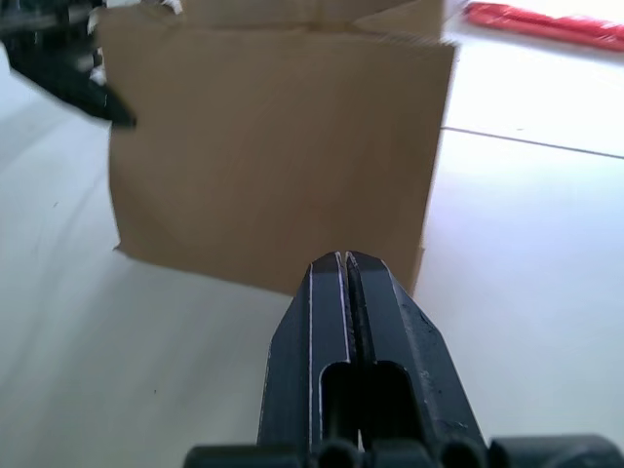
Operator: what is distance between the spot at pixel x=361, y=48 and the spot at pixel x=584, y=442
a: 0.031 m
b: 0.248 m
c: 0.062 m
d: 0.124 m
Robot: d
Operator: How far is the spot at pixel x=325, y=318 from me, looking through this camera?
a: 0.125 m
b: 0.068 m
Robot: b
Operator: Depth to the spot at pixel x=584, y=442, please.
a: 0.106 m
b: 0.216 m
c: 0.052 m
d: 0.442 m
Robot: c
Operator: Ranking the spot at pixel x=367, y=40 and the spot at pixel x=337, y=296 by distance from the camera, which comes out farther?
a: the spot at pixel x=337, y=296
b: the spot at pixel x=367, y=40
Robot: b
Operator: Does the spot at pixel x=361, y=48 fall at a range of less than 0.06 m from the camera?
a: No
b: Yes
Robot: a
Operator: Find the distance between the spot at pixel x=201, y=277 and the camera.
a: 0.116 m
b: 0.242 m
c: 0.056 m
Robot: b
